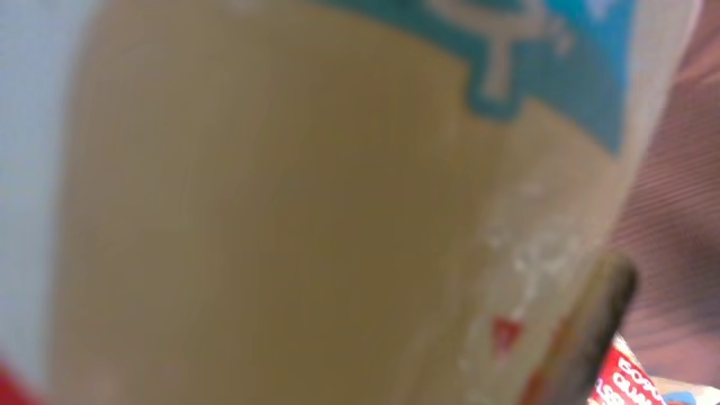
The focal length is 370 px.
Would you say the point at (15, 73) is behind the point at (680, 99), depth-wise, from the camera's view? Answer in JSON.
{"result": false}
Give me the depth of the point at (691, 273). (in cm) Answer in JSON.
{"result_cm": 26.9}
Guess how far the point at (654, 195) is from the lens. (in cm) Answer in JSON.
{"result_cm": 27.3}
